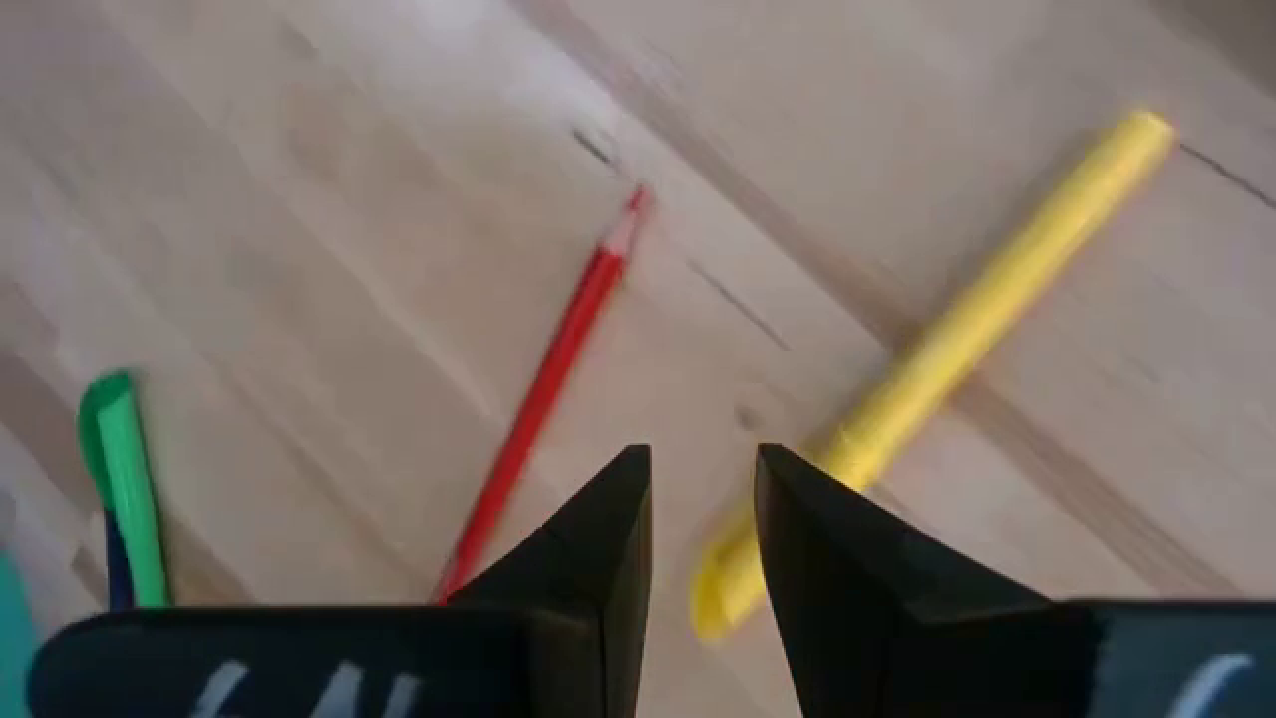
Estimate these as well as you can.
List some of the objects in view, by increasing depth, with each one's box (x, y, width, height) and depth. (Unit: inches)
- yellow marker: [692, 112, 482, 528], 6.0 in
- red pencil: [435, 185, 217, 419], 6.0 in
- green pen: [82, 369, 87, 239], 9.1 in

